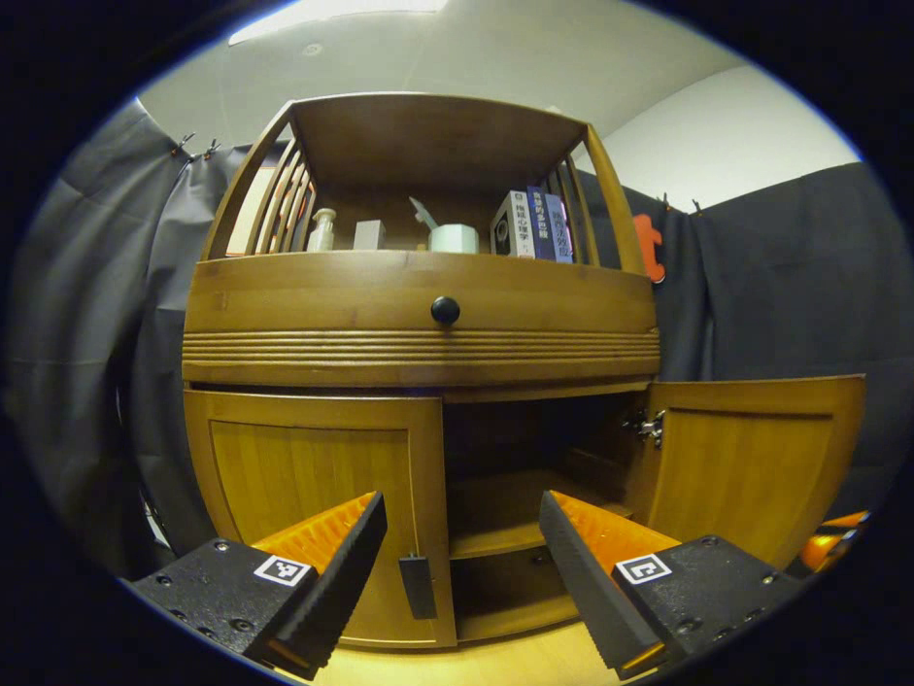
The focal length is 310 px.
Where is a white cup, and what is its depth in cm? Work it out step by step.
Position in the image: (453, 239)
Endpoints: (429, 236), (478, 239)
Apparent span = sqrt((478 - 429)**2 + (239 - 236)**2) = 49 px
True span ~ 7.4 cm
Depth = focal length * true span / apparent span = 310 * 7.4 / 49 = 46.8 cm
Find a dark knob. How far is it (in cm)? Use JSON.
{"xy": [445, 309], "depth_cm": 27.0}
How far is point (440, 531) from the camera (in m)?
0.274
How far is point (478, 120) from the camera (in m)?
0.433
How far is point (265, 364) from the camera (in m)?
0.240
